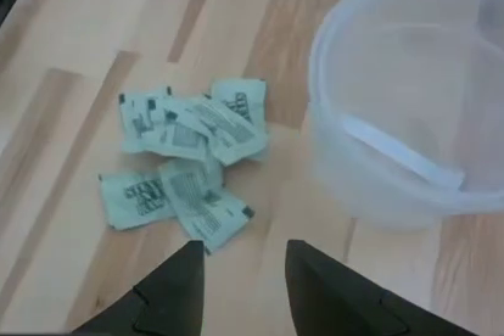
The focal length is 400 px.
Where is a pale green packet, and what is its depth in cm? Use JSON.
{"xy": [135, 201], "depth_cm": 23.0}
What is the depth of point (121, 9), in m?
0.293
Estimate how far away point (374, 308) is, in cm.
6.7
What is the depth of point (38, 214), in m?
0.239
